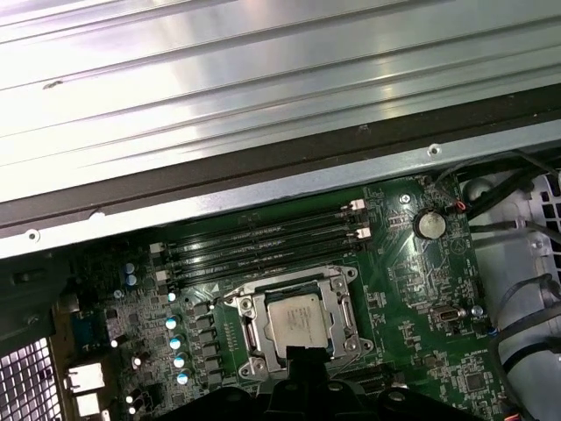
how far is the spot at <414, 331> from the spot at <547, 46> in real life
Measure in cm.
25.7
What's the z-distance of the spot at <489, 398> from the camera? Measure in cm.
25.9
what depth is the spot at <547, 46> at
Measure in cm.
28.3
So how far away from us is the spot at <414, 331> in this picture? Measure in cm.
26.1
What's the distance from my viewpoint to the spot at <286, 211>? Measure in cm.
26.3
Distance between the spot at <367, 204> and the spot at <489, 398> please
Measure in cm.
17.3
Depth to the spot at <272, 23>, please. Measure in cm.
29.1
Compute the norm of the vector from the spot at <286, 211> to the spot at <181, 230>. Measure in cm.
8.1
